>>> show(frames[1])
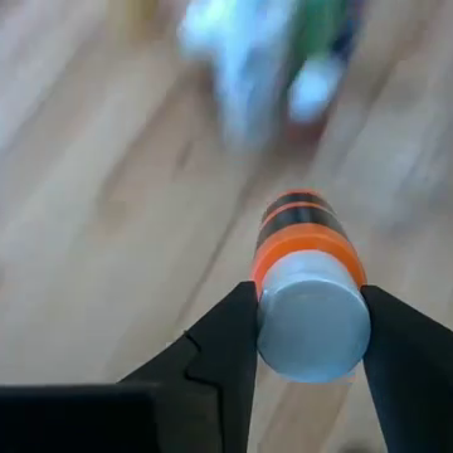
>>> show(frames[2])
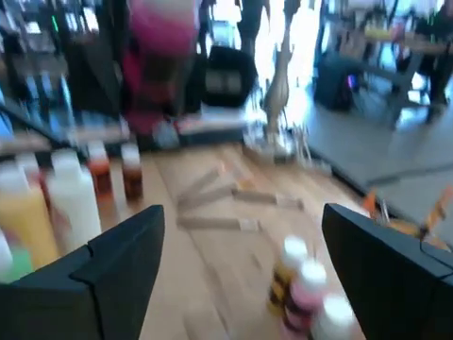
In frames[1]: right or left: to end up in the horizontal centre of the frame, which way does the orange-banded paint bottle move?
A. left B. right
A.
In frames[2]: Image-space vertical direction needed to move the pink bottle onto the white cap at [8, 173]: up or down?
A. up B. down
A.
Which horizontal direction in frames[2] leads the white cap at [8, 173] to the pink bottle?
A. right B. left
A.
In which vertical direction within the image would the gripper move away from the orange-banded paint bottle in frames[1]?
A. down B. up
A.
